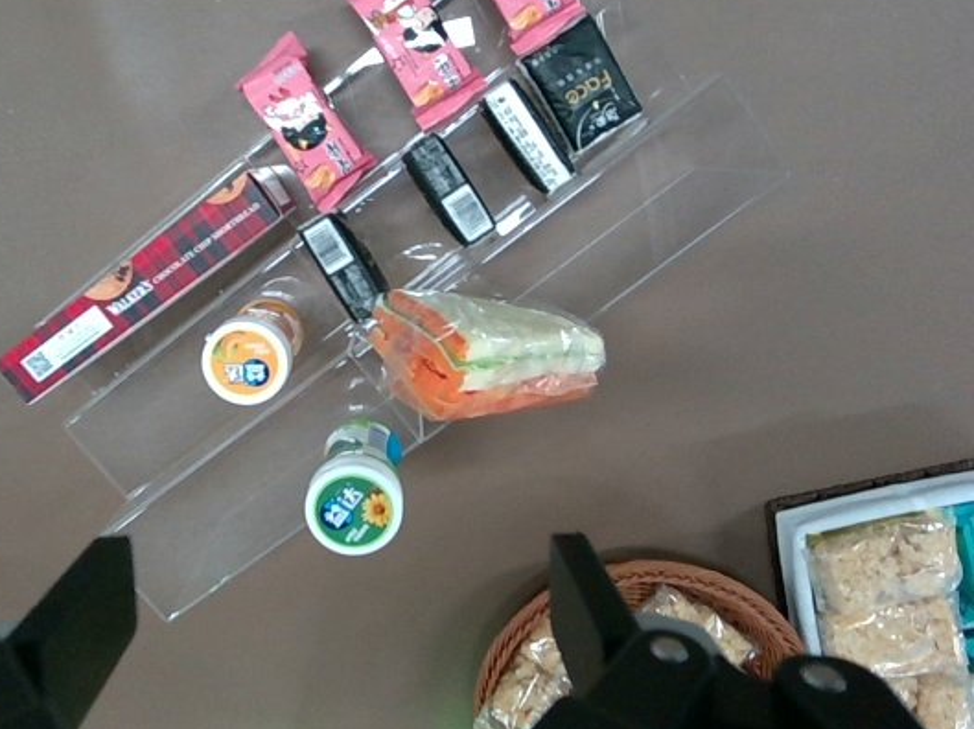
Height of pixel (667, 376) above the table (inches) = 0.0
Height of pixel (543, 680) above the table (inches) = 2.3
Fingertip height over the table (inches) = 18.0
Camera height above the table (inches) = 23.7
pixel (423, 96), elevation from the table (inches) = 2.6
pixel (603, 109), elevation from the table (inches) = 4.8
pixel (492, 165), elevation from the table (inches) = 1.1
